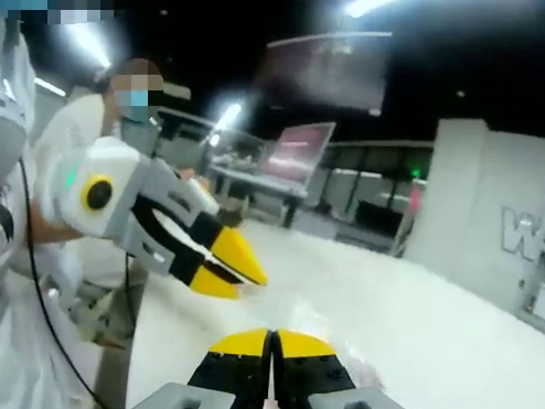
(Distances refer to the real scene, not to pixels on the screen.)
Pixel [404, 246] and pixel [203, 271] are three hundred twenty-six centimetres apart.
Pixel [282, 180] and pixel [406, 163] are three hundred thirty-seven centimetres apart.
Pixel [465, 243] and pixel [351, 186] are two hundred forty-five centimetres apart.
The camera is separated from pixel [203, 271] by seventeen centimetres.
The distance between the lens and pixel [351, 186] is four hundred twenty-five centimetres.
